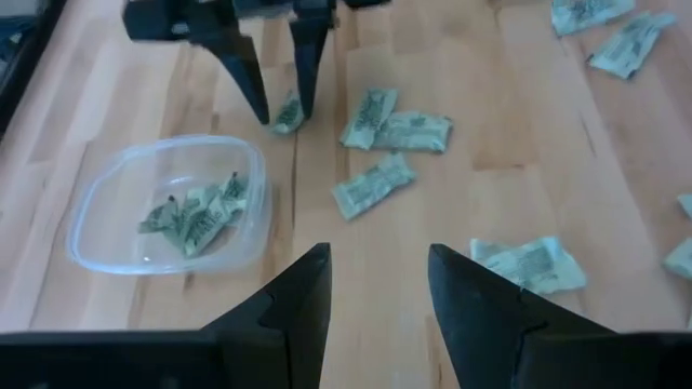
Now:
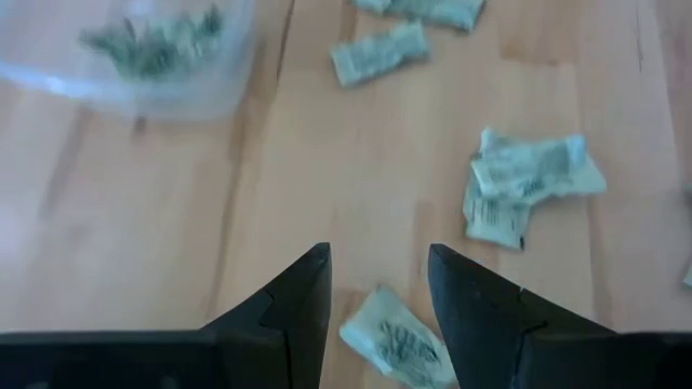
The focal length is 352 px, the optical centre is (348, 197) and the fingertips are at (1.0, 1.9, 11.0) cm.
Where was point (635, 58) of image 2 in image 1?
[588, 151]
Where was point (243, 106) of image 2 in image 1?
[269, 247]
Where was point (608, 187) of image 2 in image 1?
[590, 280]
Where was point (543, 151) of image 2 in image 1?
[525, 253]
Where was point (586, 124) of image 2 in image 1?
[560, 219]
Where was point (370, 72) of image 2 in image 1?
[367, 204]
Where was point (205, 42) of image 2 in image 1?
[233, 203]
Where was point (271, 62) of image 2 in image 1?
[286, 210]
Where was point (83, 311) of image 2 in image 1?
out of view
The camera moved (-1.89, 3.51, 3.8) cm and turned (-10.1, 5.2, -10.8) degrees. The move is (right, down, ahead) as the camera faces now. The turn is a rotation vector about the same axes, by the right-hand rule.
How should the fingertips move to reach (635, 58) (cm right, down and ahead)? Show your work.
In image 1: (588, 151)
Lens distortion: small
Corrected for the turn = (588, 151) rotated by (10.1, -5.2, 10.8) degrees = (559, 133)
Disparity in x = 559 − 635 = -76 px
Pixels from centre = 559 − 348 = 211 px
Depth = (focal length × move right − pixels from centre × move ahead) / disparity = (352 × (-1.89) − 211 × 3.8) / (-76) = (-665.28 − 801.8) / (-76) = -1467.08 / (-76) = 19.3 cm
Right of the camera ≈ 16.0 cm
Down from the camera ≈ -7.7 cm
From the fingertips = (right, down, depth) − fingertips = (16.0, -7.7, 19.3) − (1.0, 1.9, 11.0) = (15.0, -9.6, 8.3) cm
Between the fingers? no
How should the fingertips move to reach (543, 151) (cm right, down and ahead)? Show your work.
In image 1: (525, 253)
Lens distortion: small
Corrected for the turn = (525, 253) rotated by (10.1, -5.2, 10.8) degrees = (477, 217)
Disparity in x = 477 − 543 = -66 px
Pixels from centre = 477 − 348 = 129 px
Depth = (focal length × move right − pixels from centre × move ahead) / disparity = (352 × (-1.89) − 129 × 3.8) / (-66) = (-665.28 − 490.2) / (-66) = -1155.48 / (-66) = 17.5 cm
Right of the camera = (x − centre x) × depth / focal length = (543 − 348) × 17.5 / 352 = 9.7 cm
Down from the camera = (y − centre y) × depth / focal length = (151 − 197) × 17.5 / 352 = -2.3 cm
From the fingertips = (right, down, depth) − fingertips = (9.7, -2.3, 17.5) − (1.0, 1.9, 11.0) = (8.7, -4.2, 6.5) cm
Between the fingers? no
